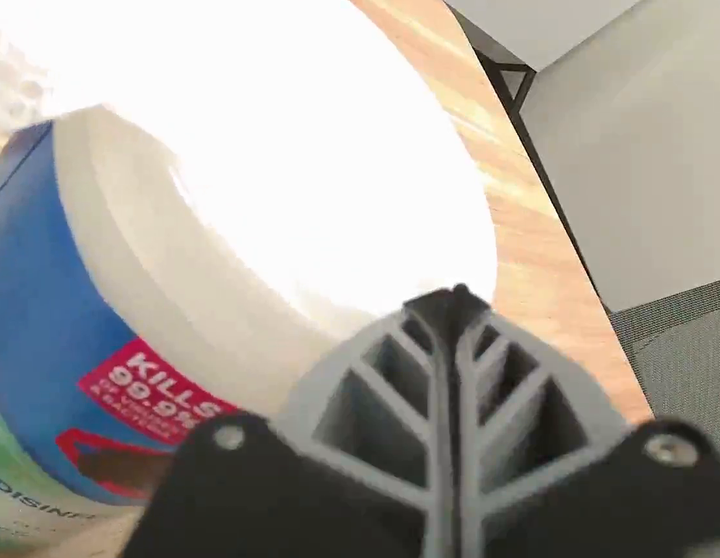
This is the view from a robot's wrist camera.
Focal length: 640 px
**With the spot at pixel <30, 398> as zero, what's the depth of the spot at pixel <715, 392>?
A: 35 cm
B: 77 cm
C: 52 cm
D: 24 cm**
B: 77 cm

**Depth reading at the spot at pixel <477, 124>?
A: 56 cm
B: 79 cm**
B: 79 cm

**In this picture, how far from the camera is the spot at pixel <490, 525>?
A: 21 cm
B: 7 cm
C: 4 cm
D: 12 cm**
B: 7 cm

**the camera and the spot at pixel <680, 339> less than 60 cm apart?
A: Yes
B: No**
B: No

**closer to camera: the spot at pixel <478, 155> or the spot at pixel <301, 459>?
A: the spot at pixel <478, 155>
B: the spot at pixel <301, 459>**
B: the spot at pixel <301, 459>

